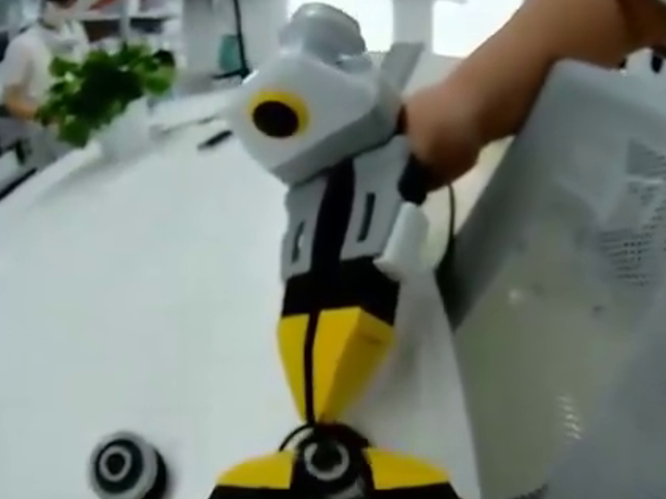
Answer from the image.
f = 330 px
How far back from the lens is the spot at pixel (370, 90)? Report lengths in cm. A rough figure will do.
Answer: Somewhere near 14cm.
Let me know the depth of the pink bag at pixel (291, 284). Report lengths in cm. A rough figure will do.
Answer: This photo doesn't show any pink bag.
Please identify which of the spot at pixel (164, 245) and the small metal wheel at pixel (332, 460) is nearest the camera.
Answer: Going with the small metal wheel at pixel (332, 460).
